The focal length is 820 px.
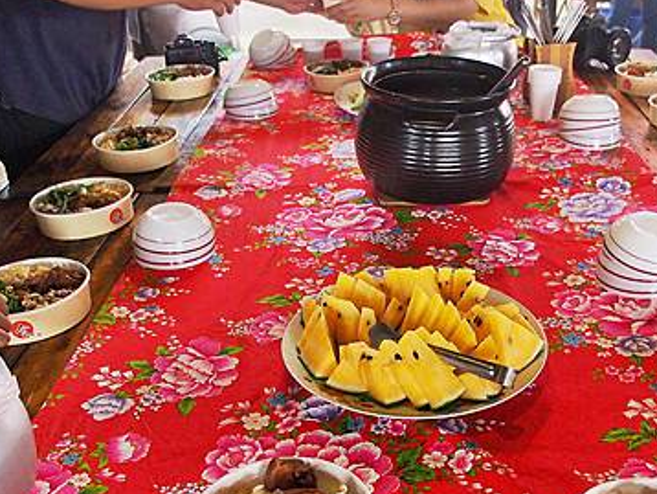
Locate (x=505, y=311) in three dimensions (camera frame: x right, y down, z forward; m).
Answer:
(0.25, 0.09, 1.13)

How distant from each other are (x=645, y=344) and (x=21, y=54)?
1.67 metres

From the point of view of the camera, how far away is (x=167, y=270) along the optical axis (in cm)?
144

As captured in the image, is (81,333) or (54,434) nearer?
(54,434)

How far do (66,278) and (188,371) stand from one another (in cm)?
31

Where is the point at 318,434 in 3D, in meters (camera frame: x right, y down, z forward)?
(-0.01, 0.24, 1.02)

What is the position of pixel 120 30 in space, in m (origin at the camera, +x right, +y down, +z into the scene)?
(-0.57, -0.59, 2.35)

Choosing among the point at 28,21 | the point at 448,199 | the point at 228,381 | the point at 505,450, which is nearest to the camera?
the point at 505,450

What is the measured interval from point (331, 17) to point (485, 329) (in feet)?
6.10

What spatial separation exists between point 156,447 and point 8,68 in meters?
1.42

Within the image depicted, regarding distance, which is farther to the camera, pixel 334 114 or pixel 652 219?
pixel 334 114

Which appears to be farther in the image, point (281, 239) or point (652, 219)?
point (281, 239)

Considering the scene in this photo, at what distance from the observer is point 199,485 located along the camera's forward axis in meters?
0.95

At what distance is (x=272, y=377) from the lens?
1.15m

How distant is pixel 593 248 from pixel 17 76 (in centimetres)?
148

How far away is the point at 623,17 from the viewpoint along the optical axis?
16.7 feet

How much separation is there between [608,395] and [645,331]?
7.6 inches

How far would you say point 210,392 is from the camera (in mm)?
1121

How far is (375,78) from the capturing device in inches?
62.3

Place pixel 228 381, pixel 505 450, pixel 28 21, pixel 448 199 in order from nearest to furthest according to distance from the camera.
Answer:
pixel 505 450 < pixel 228 381 < pixel 448 199 < pixel 28 21

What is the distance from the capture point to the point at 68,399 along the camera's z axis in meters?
1.12

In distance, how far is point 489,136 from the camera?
4.86ft

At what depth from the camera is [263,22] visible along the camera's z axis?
649 cm
